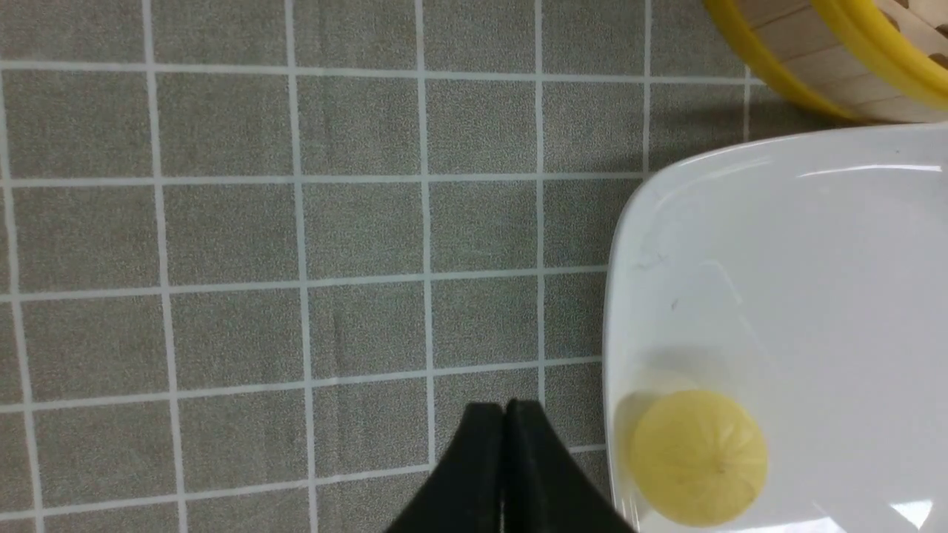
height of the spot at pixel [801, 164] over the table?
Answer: ~1.6 cm
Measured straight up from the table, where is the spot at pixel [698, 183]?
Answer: ~2.0 cm
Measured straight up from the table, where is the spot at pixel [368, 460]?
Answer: ~0.0 cm
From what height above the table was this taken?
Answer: ~26.5 cm
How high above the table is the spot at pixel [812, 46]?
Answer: ~4.0 cm
